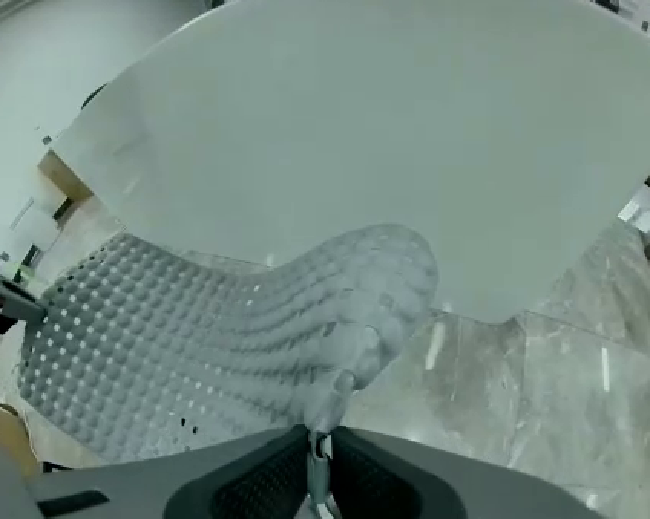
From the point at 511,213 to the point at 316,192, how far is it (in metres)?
0.310

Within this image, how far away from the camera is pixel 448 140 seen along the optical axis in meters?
0.259

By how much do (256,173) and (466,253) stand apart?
1.334 ft

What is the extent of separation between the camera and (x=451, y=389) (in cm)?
40.0

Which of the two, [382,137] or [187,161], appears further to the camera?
[187,161]

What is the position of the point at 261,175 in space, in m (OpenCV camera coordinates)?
(-0.119, -0.163, 0.434)

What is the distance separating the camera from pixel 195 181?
513 mm

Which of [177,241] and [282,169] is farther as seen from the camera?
[177,241]

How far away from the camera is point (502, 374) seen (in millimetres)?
393

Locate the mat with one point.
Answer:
(209,334)

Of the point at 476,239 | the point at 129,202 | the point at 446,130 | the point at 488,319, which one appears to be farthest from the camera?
the point at 129,202

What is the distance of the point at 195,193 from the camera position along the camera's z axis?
548 millimetres

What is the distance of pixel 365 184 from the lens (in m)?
0.364

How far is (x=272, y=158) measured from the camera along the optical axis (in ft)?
1.296

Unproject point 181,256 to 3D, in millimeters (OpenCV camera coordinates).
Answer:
(-558, -31, 825)

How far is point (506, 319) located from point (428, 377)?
0.762 ft

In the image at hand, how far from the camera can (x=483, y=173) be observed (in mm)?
266

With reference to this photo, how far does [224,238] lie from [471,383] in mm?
748
